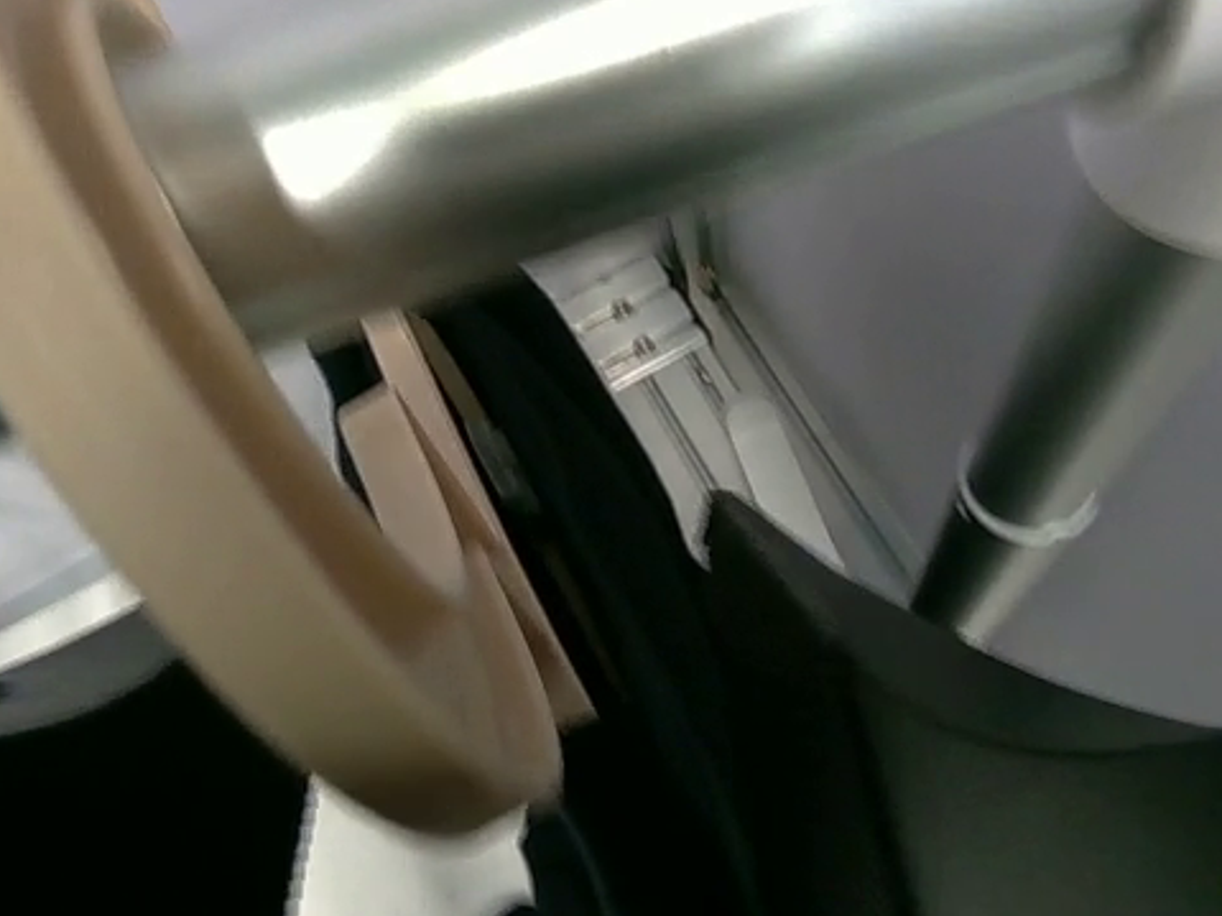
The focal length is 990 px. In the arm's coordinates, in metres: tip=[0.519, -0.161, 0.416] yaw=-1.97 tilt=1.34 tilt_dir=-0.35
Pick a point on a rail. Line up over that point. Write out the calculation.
Rail: at (682, 24)
Spot straight below the gripper: (521, 488)
Gap right in the image ~ 0.033 m
Gap up in the image ~ -0.003 m
Image right, in the arm's axes = (cos(yaw), sin(yaw)) = (cos(-1.97), sin(-1.97)) = (-0.389, -0.921)
Image up, in the arm's axes = (-sin(yaw), cos(yaw)) = (0.921, -0.389)
Move = gap right * image right + gap up * image up = 0.033 * (-0.389, -0.921) + (-0.003) * (0.921, -0.389) = (-0.016, -0.029) m
Target = tip + move = (0.519, -0.161) + (-0.016, -0.029) = (0.503, -0.190) m
Length of the move = sqrt((-0.016)**2 + (-0.029)**2) = 0.033 m
Lined up to begin with (within 0.02 m)? 0.033 >= 0.02, so no
